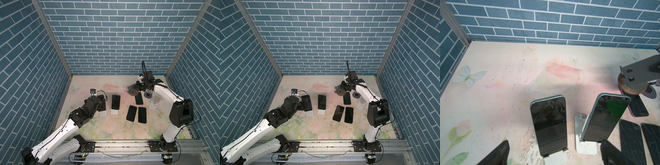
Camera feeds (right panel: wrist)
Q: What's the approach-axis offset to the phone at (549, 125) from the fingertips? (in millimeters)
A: 83 millimeters
